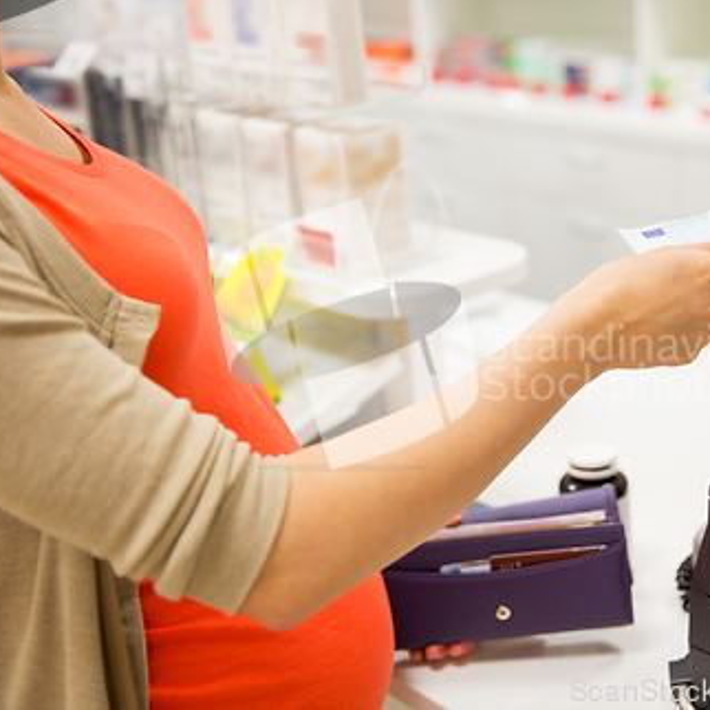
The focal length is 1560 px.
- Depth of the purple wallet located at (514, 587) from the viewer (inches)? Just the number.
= 39.3
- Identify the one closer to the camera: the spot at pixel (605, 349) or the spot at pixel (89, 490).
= spot at pixel (89, 490)
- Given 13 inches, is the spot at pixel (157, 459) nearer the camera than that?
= No
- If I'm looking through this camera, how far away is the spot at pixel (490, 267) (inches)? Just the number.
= 54.7
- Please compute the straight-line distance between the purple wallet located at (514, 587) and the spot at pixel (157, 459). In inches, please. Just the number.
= 13.7
